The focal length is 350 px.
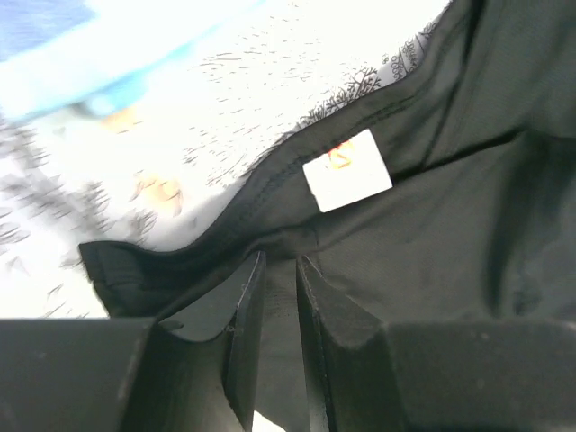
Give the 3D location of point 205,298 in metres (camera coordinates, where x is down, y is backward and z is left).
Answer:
(0.021, -0.094, 0.020)

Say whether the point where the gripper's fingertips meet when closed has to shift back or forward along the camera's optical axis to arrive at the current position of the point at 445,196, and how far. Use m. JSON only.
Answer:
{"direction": "forward", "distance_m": 0.034}

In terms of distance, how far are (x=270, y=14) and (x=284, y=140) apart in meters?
0.04

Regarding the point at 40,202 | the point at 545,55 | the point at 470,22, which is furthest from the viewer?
the point at 545,55

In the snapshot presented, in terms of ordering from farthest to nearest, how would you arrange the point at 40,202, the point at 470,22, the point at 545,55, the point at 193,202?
the point at 545,55 > the point at 470,22 > the point at 193,202 > the point at 40,202

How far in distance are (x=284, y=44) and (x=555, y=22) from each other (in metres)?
0.14

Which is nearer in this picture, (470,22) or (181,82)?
(181,82)

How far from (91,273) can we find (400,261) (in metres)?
0.14

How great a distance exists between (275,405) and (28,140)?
16.9 centimetres

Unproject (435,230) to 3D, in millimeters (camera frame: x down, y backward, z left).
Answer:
(6, -189, -83)

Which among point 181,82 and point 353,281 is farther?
point 353,281

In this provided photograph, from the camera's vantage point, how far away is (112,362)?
0.03 meters

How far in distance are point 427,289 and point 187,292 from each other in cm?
13.5

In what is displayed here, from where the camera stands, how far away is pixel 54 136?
10.9 centimetres

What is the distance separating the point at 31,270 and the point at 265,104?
10.2 cm

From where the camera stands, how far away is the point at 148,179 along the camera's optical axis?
0.413 feet

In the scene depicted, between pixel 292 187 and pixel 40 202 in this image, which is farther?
pixel 292 187

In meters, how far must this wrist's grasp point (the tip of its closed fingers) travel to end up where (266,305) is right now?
0.03

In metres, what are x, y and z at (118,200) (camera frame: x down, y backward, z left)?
(-0.007, -0.124, 0.057)

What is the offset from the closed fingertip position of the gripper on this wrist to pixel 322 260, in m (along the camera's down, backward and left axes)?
(0.002, -0.020, -0.021)

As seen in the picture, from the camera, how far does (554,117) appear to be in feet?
0.63

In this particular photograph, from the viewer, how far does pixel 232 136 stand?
132 mm

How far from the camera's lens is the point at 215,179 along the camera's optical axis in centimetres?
13.6

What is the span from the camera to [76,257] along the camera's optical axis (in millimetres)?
126

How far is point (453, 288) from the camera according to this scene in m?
0.21

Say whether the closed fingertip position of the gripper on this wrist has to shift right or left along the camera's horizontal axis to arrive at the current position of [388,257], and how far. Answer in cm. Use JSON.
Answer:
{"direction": "right", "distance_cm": 5.7}

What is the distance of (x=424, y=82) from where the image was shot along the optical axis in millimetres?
151
